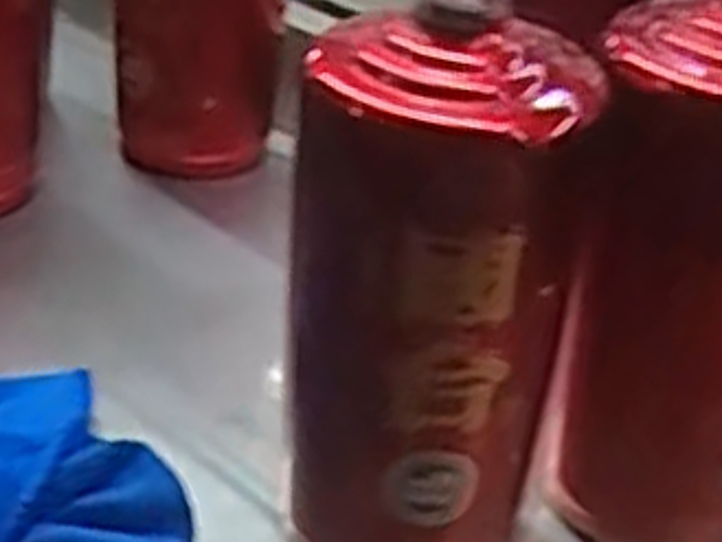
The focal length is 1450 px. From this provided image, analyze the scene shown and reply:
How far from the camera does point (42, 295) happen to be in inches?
22.72

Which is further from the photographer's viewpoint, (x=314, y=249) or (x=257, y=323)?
(x=257, y=323)

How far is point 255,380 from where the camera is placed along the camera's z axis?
1.744 feet

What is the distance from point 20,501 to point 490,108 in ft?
0.572

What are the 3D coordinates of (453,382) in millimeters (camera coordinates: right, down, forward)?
(25, 31, 403)

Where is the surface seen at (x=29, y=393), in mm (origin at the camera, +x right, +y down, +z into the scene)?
(-114, 43, 497)

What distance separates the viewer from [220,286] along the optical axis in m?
0.571

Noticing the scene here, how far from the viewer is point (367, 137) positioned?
38.5 centimetres

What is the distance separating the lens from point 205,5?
600 mm

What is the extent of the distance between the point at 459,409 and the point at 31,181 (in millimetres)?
299

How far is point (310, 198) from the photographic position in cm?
40.8

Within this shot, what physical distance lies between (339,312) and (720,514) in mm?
151

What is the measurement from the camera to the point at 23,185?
635mm

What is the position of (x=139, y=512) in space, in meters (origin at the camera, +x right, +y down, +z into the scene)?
(-0.066, 0.072, 0.434)

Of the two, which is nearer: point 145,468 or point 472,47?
point 472,47

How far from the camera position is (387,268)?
0.395 meters

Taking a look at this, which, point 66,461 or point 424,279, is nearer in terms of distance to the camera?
point 424,279

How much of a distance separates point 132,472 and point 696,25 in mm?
212

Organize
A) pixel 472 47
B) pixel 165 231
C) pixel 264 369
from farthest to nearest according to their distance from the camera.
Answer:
pixel 165 231, pixel 264 369, pixel 472 47

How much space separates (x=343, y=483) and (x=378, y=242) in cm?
7.9

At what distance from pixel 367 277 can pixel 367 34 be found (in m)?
0.067

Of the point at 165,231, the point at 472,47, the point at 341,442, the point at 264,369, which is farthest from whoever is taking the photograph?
the point at 165,231

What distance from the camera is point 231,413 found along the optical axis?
0.527 m
